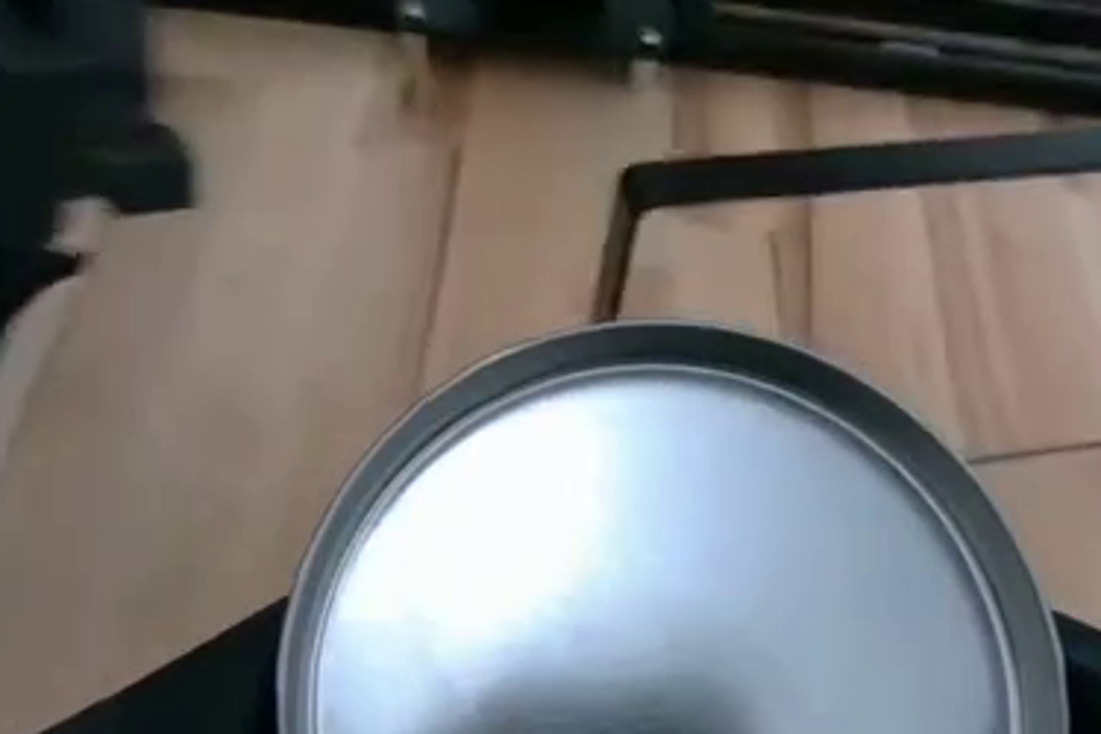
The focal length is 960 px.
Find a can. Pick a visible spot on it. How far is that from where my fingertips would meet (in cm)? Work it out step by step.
Where the fingertips would meet: pixel (655, 612), depth ≈ 10.9 cm
Can: pixel (670, 688), depth ≈ 8.7 cm
Ahead = object depth − fingertip depth = 8.7 − 10.9 = -2.2 cm
Right of the fingertips ≈ -0.1 cm
Down from the fingertips ≈ 0.3 cm
Distance = √(ahead² + right² + down²) = √((-2.2)² + (-0.1)² + 0.3²) = 2.2 cm
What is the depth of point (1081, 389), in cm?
38.6
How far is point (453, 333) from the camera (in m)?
0.369
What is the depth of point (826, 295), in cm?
39.7
